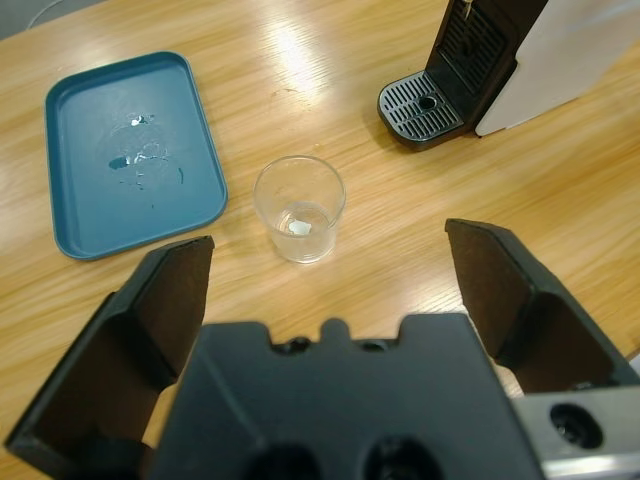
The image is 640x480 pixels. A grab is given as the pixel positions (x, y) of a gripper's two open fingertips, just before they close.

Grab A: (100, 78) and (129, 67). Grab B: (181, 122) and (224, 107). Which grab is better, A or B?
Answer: B

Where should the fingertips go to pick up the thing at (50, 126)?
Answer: [[43, 174], [69, 166]]

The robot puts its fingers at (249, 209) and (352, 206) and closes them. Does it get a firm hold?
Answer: Yes

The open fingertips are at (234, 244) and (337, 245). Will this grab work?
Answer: No

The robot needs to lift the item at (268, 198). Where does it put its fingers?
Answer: [[248, 213], [353, 203]]

